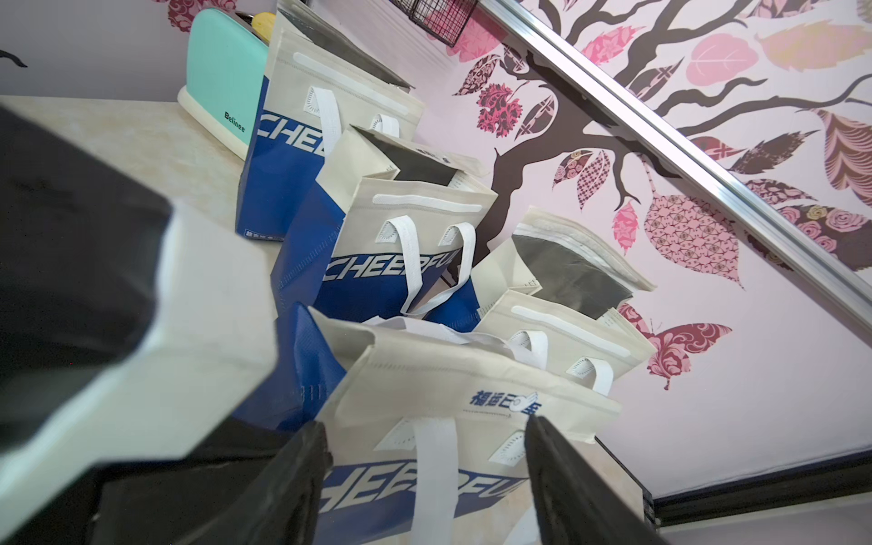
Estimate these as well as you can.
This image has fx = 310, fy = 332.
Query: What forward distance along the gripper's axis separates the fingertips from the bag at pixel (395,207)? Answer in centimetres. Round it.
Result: about 23 centimetres
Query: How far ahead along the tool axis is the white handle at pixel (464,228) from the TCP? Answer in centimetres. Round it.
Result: about 27 centimetres
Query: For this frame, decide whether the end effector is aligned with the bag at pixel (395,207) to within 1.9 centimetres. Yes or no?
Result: no
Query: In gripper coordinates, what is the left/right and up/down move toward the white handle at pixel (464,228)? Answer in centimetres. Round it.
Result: right by 4 centimetres, then down by 4 centimetres
